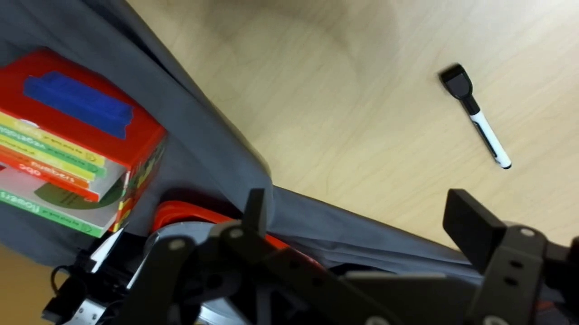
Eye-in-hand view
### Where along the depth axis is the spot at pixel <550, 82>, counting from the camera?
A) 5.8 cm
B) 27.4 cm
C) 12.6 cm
B

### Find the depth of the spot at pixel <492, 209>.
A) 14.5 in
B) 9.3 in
A

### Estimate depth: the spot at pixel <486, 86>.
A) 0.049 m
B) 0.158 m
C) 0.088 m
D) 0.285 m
D

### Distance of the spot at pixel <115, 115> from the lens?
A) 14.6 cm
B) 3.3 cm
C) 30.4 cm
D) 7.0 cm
C

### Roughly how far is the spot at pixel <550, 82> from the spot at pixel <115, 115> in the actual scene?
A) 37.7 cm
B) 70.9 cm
A

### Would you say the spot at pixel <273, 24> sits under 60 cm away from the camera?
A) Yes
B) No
A

